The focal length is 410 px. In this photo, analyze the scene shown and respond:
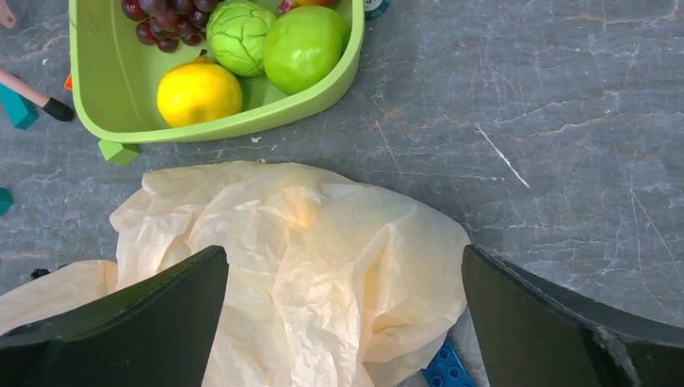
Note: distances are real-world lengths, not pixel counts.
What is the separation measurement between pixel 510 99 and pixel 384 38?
0.425ft

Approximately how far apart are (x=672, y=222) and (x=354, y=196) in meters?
0.241

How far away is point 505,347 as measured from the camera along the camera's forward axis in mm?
108

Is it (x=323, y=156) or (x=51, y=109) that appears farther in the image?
(x=51, y=109)

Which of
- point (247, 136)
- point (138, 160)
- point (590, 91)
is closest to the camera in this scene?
point (590, 91)

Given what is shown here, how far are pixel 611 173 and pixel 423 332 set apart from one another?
198 mm

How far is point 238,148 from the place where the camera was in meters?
0.411

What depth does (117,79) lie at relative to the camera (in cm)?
41.7

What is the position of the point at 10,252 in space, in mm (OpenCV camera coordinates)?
(-382, 69, 468)

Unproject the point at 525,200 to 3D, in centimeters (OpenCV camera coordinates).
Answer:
(15.0, 0.6, 33.0)

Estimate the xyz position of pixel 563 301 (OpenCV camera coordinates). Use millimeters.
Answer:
(49, 24, 88)

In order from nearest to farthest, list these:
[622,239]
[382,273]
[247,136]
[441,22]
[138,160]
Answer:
1. [382,273]
2. [622,239]
3. [441,22]
4. [247,136]
5. [138,160]

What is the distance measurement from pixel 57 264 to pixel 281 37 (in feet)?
1.164

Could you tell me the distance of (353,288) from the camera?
0.236 m

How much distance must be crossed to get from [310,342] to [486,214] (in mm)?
187

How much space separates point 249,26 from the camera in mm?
356

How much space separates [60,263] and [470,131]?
1.479 feet

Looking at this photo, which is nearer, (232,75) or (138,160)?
(232,75)

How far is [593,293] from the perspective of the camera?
1.002ft

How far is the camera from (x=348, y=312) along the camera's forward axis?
23.2 cm

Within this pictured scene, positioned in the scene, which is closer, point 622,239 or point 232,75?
point 622,239

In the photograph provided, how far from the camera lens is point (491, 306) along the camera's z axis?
118 mm

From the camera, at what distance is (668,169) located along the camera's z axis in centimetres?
30.7
